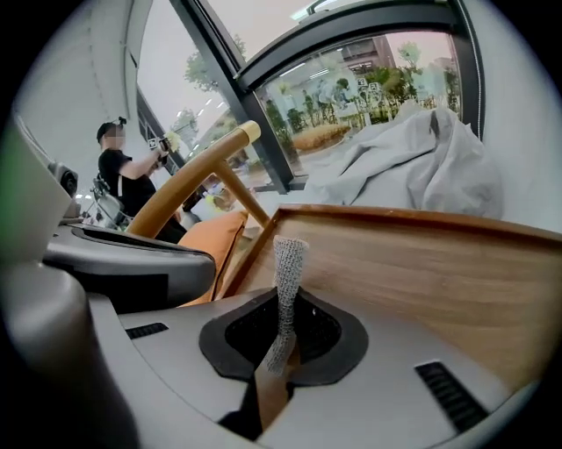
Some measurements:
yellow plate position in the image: Yellow plate not visible
